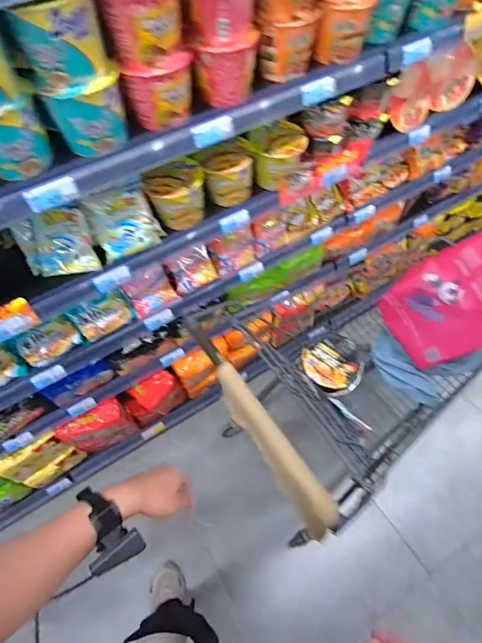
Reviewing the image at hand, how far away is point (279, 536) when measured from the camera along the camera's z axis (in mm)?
1368

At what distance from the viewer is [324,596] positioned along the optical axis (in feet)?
4.148

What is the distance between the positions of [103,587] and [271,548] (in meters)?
0.559

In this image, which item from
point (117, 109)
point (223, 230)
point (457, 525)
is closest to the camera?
point (117, 109)

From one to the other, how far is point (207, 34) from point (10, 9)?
0.305m

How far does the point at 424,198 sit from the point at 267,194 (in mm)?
833

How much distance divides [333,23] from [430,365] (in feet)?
2.915

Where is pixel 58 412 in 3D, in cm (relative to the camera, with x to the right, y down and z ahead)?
(-55.0, 27.6, 116.8)

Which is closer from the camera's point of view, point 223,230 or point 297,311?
point 223,230

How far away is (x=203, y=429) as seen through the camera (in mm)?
1611

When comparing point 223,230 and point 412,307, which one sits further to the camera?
point 412,307

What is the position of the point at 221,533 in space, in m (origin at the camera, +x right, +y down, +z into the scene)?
(-0.070, 0.753, 1.376)

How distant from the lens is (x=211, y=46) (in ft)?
2.203

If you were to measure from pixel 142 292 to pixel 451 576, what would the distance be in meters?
1.434

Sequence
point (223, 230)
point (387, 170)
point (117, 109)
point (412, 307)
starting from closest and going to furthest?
1. point (117, 109)
2. point (223, 230)
3. point (412, 307)
4. point (387, 170)

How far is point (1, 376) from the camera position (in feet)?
3.145

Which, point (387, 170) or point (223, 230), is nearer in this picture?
point (223, 230)

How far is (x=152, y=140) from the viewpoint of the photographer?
2.397 ft

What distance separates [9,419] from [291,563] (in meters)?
1.019

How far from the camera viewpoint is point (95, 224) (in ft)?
2.729

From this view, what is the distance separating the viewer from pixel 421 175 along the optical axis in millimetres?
1320

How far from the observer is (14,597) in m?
0.405

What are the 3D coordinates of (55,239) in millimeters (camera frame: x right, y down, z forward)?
(-405, -180, 847)
